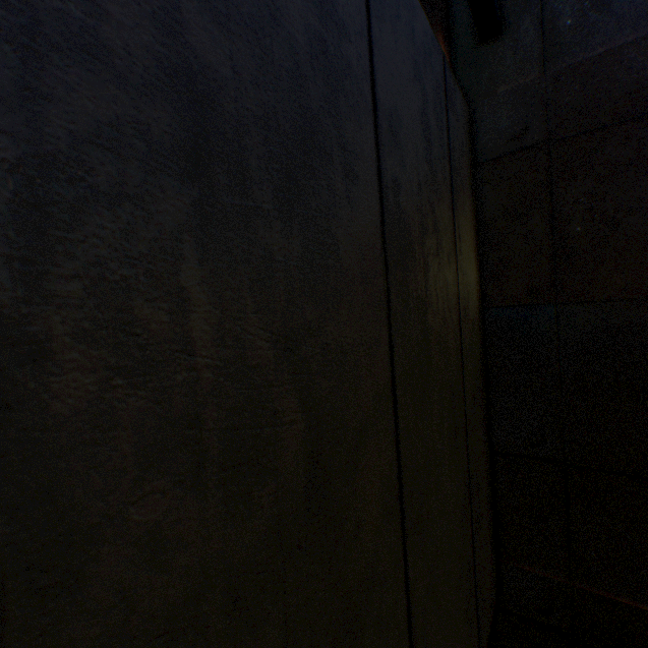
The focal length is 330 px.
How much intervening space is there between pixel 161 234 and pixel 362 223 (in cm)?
60

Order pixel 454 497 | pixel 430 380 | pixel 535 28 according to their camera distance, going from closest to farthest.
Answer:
1. pixel 430 380
2. pixel 454 497
3. pixel 535 28

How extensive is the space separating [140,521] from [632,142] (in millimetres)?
2718

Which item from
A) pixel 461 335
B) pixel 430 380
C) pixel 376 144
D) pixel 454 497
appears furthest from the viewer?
pixel 461 335

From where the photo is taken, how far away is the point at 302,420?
2.17ft

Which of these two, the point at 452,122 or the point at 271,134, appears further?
the point at 452,122

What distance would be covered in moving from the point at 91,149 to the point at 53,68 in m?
0.08

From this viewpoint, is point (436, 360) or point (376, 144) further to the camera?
point (436, 360)

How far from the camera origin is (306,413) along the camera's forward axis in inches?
26.5

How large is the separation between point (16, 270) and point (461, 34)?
3043 mm

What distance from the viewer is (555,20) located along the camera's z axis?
6.46 ft

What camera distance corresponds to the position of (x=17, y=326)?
1.04 feet

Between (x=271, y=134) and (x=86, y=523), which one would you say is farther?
(x=271, y=134)

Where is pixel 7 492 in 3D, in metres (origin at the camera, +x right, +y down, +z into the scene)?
(-0.30, 0.16, 0.31)

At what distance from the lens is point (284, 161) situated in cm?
65

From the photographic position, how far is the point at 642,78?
178 centimetres

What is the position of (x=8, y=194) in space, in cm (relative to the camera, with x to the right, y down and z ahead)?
(-30, -12, 31)

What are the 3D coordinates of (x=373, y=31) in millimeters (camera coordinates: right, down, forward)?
(158, -920, 1020)

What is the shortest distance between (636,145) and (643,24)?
2.07 ft

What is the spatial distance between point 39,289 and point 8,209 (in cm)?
8

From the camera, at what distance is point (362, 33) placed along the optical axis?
37.6 inches

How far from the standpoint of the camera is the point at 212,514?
0.48m

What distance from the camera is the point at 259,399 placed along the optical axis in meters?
0.57
